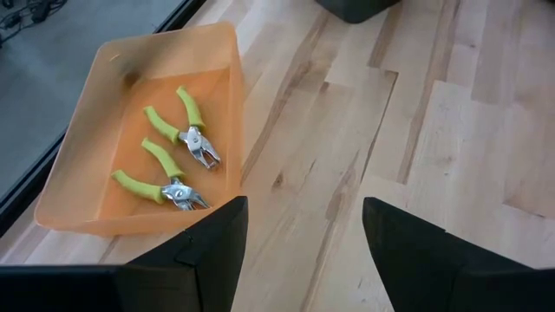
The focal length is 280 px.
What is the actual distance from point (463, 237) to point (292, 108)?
0.753ft

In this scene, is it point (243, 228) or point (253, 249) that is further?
point (253, 249)

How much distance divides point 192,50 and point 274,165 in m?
0.205

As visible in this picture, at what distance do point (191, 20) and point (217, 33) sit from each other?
15.9 centimetres

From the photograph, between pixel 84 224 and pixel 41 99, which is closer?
pixel 84 224

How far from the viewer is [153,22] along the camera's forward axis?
1915 millimetres

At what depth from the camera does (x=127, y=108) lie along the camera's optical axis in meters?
0.392

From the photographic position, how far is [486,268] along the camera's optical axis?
5.7 cm

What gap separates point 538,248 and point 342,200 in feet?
0.571

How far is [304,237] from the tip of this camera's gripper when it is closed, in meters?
0.179

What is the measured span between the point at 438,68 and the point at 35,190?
1.731 ft

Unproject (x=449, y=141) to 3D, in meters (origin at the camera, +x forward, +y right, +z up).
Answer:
(0.308, 0.187, 0.019)

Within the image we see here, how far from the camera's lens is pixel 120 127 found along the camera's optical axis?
0.376 meters

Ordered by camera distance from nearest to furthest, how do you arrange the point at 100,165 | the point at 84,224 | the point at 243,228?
1. the point at 243,228
2. the point at 84,224
3. the point at 100,165

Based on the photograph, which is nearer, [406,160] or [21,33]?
[406,160]

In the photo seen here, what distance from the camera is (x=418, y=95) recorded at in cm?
34.3

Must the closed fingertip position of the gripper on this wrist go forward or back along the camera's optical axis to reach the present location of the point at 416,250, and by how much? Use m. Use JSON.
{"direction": "back", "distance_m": 0.038}

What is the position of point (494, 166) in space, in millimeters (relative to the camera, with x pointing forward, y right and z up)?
(287, 222, -8)

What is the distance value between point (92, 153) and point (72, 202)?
0.067 meters

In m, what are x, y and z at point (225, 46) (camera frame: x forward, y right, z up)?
(0.377, -0.074, 0.151)

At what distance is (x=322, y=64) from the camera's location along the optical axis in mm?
390

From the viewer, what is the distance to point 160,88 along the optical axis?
0.403 m

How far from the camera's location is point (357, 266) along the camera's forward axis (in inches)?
10.18

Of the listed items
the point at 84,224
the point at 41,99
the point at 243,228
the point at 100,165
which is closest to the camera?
the point at 243,228

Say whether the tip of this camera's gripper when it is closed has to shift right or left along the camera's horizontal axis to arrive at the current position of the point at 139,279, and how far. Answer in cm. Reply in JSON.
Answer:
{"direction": "left", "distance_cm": 3.0}

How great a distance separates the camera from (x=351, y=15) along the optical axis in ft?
1.346

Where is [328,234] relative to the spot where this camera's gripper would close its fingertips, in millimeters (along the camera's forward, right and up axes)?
(167, 37, -56)
